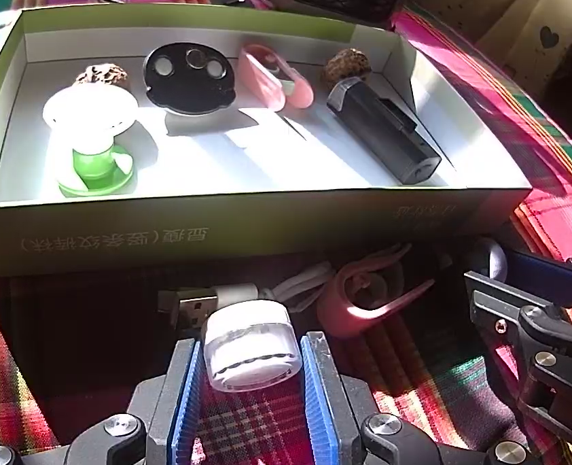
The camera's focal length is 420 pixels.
Find the distance between pixel x=320, y=436 and the camera.
Answer: 8 cm
distance from camera to pixel x=116, y=12?
Answer: 19 cm
How far back from the lens is pixel x=300, y=211?
Answer: 14 cm
Quick one: pixel x=530, y=381 or pixel x=17, y=150, which is farther out from the camera?
Answer: Pixel x=17, y=150
